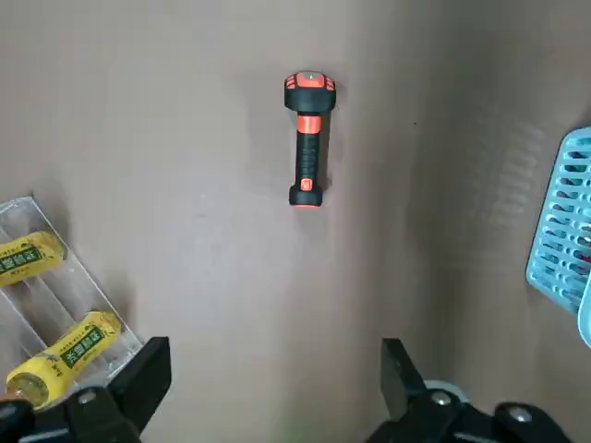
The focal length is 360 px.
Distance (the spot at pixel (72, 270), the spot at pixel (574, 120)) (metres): 0.836
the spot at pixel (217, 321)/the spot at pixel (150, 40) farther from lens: spot at pixel (217, 321)
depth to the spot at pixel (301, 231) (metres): 0.580
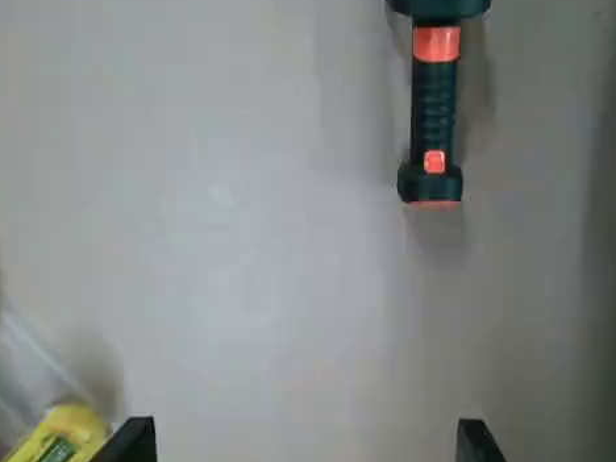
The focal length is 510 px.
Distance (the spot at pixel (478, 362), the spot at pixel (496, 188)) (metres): 0.167
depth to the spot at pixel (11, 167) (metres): 0.472
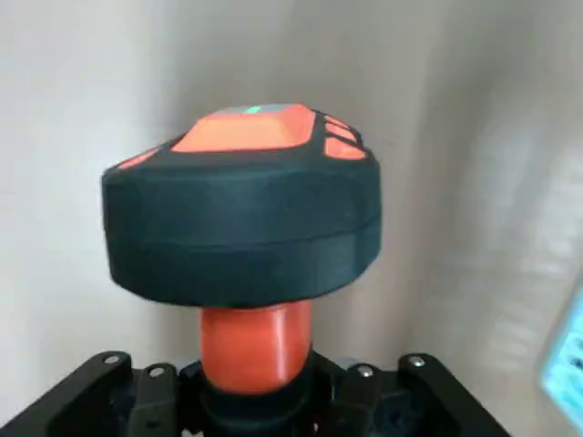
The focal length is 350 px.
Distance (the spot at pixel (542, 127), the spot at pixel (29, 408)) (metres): 0.363
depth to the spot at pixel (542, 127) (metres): 0.291
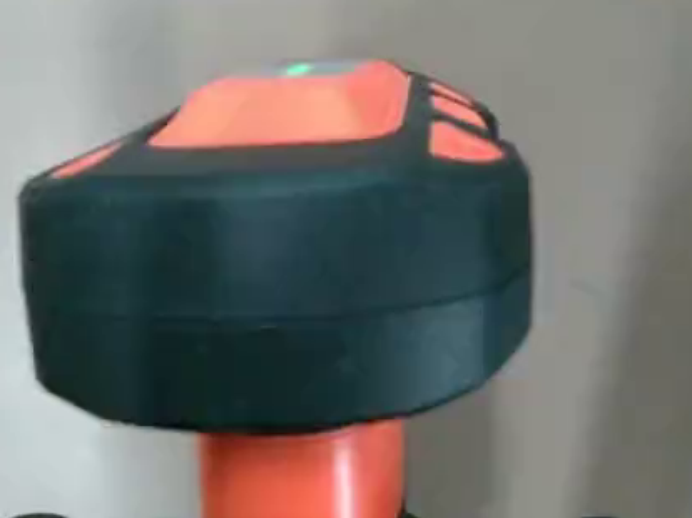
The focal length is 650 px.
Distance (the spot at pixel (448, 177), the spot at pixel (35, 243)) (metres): 0.048
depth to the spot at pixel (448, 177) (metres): 0.072
